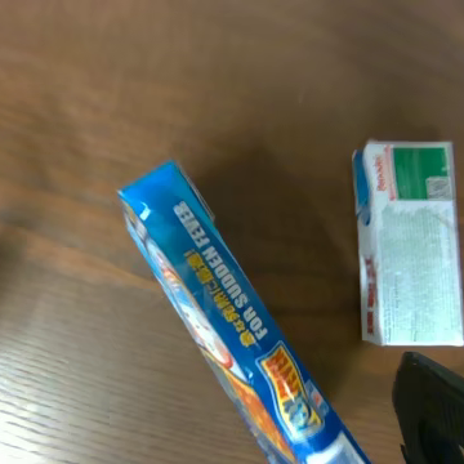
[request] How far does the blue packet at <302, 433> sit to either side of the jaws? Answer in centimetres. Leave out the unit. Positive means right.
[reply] 4.2
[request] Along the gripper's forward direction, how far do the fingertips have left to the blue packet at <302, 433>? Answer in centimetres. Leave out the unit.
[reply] 3.6
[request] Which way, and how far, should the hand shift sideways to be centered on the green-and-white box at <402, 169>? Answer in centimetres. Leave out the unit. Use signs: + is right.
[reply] 12.5
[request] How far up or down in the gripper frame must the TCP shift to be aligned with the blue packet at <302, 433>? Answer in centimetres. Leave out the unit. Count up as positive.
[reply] -6.0
